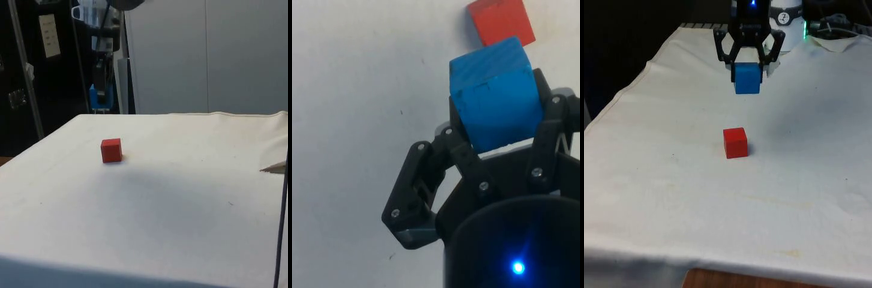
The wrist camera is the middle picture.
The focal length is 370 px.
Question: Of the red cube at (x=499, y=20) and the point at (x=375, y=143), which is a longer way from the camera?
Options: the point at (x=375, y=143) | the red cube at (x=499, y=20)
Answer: the point at (x=375, y=143)

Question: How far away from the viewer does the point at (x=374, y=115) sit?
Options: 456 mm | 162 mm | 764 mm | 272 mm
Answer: 456 mm

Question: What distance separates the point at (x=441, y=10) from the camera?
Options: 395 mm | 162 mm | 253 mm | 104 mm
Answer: 395 mm

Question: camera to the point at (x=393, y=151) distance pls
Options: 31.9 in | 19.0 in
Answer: 19.0 in

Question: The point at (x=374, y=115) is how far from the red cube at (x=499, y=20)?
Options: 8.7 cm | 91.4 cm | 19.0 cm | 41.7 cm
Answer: 19.0 cm

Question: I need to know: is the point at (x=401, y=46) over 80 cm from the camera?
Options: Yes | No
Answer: No

